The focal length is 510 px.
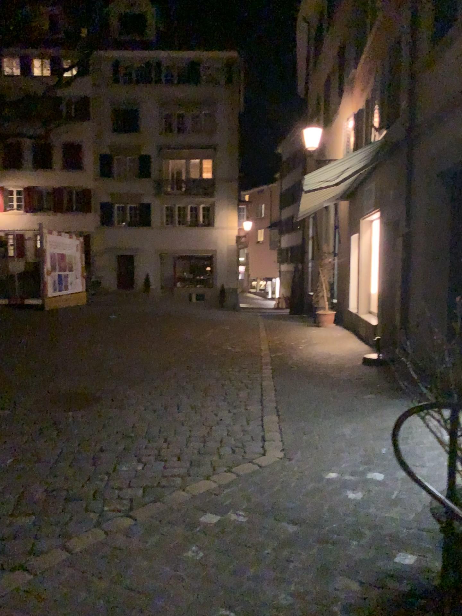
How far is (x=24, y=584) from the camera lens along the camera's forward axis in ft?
7.66

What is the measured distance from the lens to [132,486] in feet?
10.8

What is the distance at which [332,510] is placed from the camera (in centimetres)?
291

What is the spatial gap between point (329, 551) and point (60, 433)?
8.54ft

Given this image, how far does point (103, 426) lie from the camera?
443cm

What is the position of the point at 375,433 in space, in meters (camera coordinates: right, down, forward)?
(1.18, 1.07, 4.13)

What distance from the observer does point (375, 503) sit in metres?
2.97

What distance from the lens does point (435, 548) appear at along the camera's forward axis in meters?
2.47

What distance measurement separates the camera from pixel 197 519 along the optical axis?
2.86m

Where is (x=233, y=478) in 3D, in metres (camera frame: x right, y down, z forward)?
(0.02, 1.18, 3.39)

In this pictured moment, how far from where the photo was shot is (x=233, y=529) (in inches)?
108

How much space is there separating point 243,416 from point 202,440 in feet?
2.29

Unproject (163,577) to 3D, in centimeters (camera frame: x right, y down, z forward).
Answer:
(-31, 128, 235)

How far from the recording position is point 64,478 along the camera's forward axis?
3.44 meters
